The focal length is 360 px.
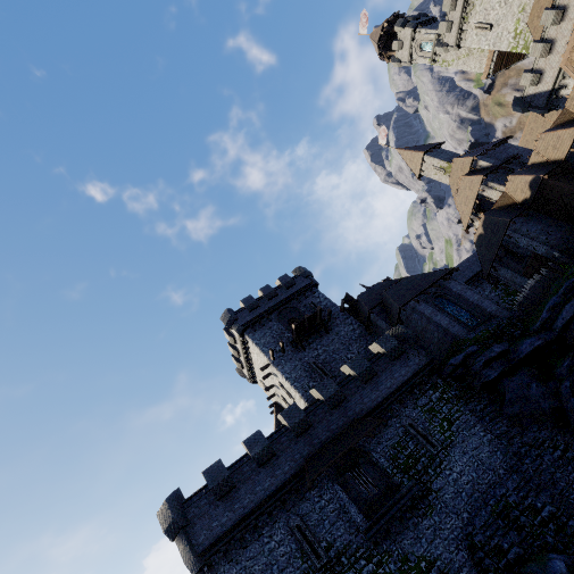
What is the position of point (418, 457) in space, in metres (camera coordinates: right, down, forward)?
(7.88, 10.27, 23.20)

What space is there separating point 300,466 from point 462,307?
1858cm

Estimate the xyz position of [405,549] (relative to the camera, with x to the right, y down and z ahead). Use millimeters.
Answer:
(6067, 13656, 20083)

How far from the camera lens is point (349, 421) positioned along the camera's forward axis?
24.5m

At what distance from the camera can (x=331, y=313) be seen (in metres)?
37.1

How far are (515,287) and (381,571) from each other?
3111cm

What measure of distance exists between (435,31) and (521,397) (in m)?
57.6

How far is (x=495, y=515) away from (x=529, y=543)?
64.0 inches

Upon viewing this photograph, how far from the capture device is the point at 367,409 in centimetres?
2503

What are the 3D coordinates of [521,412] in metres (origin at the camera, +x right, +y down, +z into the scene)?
(14.45, 7.72, 24.29)

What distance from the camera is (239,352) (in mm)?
41740

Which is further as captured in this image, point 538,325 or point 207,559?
point 538,325

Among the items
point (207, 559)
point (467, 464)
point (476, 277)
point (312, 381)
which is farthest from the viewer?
point (476, 277)

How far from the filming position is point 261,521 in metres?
21.2

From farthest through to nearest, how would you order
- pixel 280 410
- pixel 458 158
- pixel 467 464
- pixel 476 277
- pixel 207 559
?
pixel 476 277 → pixel 458 158 → pixel 280 410 → pixel 467 464 → pixel 207 559

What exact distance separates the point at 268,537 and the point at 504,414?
16.3 m

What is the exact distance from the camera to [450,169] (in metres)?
48.7

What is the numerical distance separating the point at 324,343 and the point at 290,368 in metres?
4.30

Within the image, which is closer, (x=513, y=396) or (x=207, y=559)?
(x=207, y=559)

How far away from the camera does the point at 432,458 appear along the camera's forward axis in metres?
23.1

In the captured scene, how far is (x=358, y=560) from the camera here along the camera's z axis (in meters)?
19.8

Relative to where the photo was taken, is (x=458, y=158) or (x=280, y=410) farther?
(x=458, y=158)

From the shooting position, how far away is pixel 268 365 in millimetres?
35157
